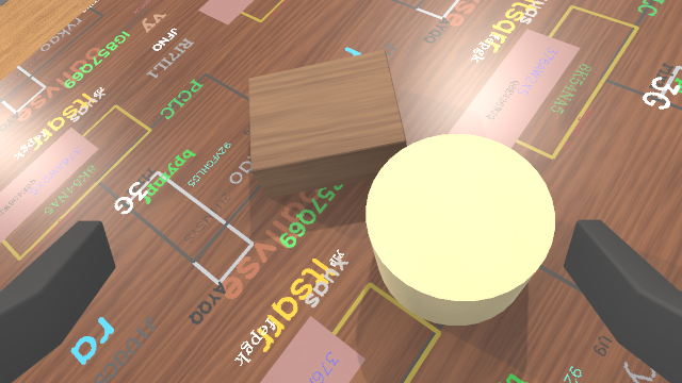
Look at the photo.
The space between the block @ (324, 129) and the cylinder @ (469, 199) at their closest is 10 millimetres.
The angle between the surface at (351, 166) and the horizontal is 90 degrees.
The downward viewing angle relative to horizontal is 61 degrees.
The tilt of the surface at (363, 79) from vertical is 90 degrees.
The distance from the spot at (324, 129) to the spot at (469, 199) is 69 millimetres.
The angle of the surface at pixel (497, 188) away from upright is 90 degrees.
